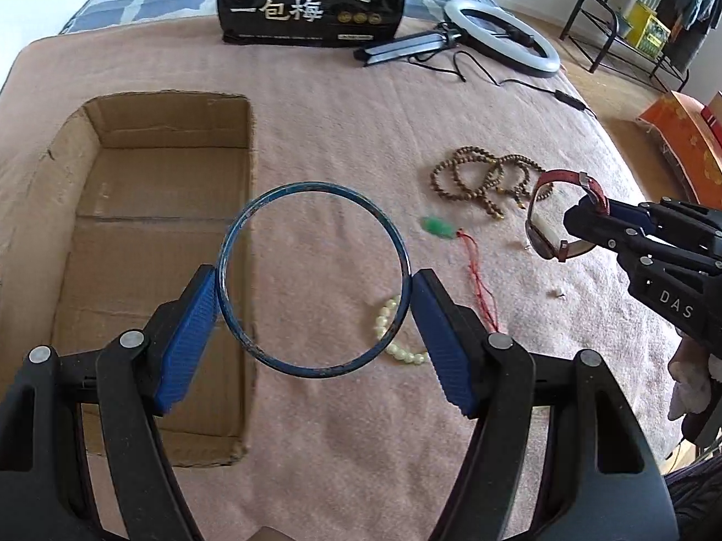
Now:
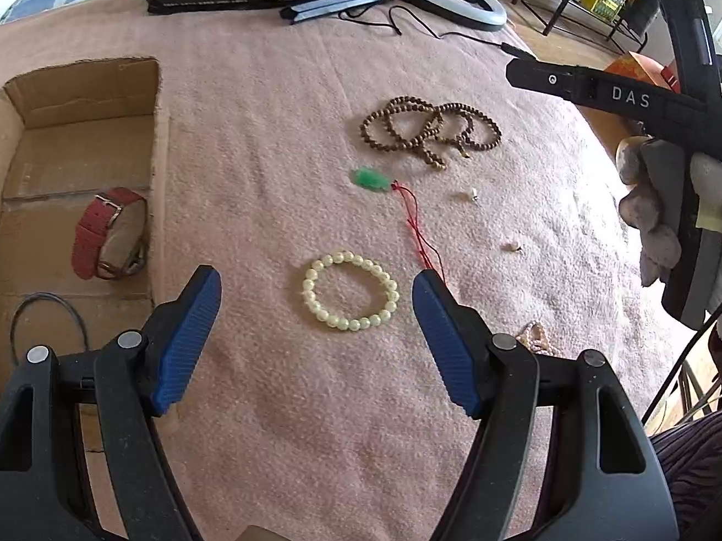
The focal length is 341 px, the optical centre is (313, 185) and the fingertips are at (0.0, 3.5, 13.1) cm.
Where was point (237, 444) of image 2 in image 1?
[303, 461]
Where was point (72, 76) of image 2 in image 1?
[157, 104]
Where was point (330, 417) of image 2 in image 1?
[389, 439]
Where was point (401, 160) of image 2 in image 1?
[466, 209]
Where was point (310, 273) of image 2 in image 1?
[383, 311]
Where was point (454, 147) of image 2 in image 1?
[512, 198]
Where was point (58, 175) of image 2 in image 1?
[138, 198]
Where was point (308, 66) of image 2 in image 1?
[382, 112]
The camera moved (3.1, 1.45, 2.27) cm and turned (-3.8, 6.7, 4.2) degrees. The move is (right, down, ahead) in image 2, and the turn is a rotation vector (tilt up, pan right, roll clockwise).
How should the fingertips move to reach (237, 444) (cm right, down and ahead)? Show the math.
Same point in image 1: (303, 461)
Lens distortion: too large to triangulate
Depth ≈ 15.5 cm
Right of the camera ≈ -4.5 cm
Down from the camera ≈ 15.4 cm
Offset = (right, down, depth) − fingertips = (-4.5, 15.4, 15.5) − (0.0, 3.5, 13.1) = (-4.5, 11.9, 2.4) cm
Between the fingers? no
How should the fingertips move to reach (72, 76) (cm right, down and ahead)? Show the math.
Same point in image 1: (157, 104)
Lens distortion: too large to triangulate
Depth ≈ 21.7 cm
Right of the camera ≈ -19.8 cm
Down from the camera ≈ -8.9 cm
Offset = (right, down, depth) − fingertips = (-19.8, -8.9, 21.7) − (0.0, 3.5, 13.1) = (-19.8, -12.4, 8.6) cm
Between the fingers? no
